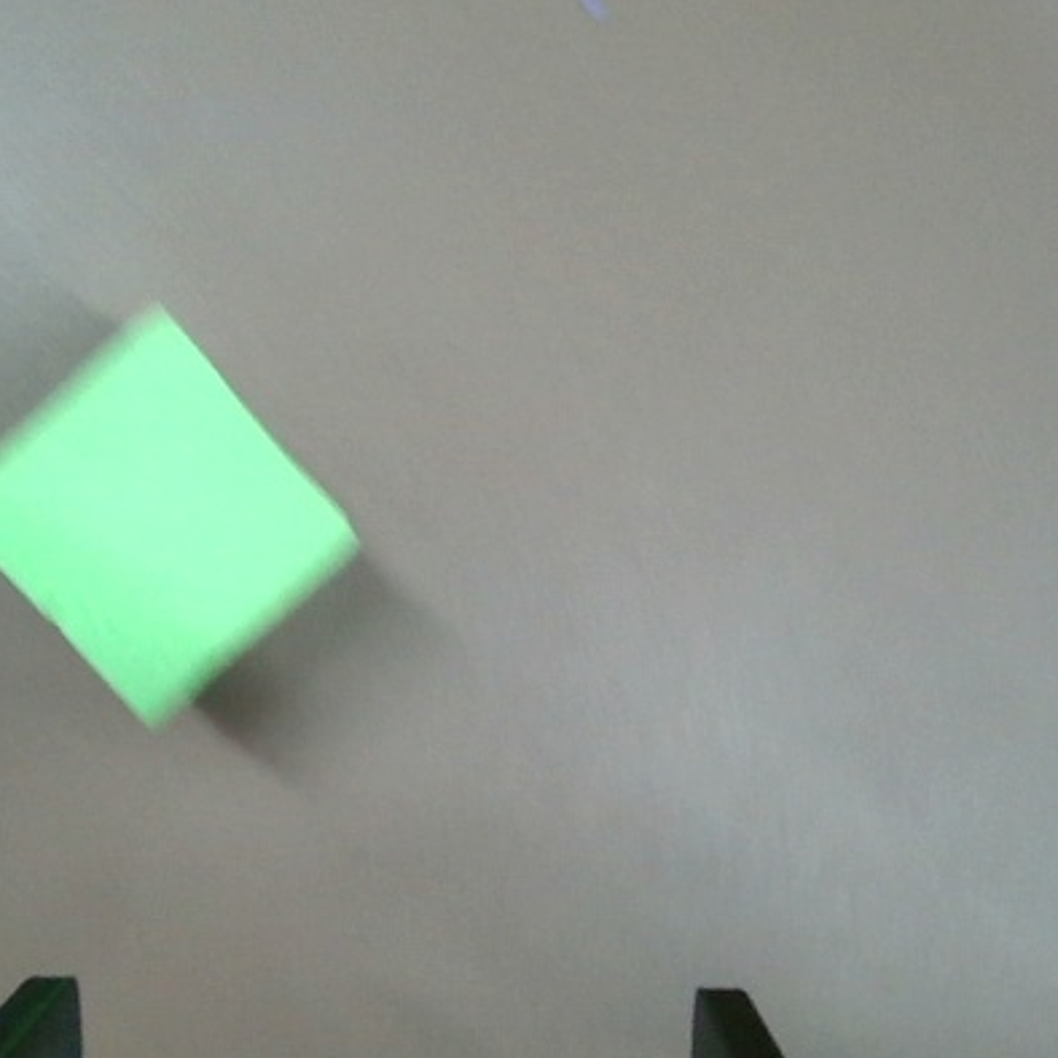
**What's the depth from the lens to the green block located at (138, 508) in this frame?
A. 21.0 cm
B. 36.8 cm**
A

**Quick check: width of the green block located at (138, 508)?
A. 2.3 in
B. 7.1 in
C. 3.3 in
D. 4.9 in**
A

